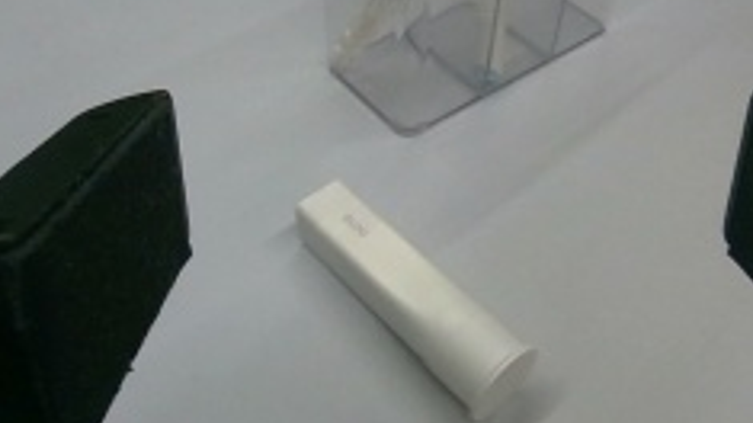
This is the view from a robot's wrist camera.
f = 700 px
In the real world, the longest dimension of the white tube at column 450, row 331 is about 3.5 inches.
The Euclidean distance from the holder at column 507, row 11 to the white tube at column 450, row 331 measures 5.2 inches.
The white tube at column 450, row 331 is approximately 0.9 inches in width.
